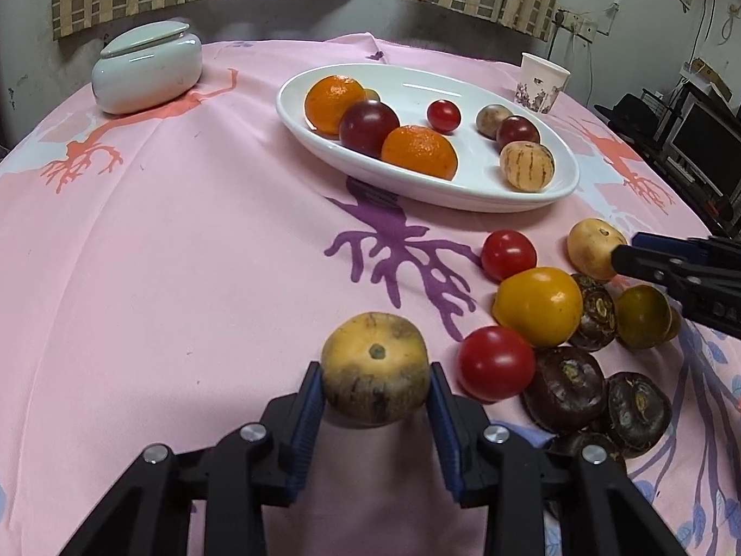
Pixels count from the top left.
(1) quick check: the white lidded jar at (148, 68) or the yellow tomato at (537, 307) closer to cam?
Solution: the yellow tomato
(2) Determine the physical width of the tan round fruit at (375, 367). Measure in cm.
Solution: 3.6 centimetres
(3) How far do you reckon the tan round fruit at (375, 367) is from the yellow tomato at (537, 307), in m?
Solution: 0.076 metres
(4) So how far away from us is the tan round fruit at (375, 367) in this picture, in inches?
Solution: 4.1 inches
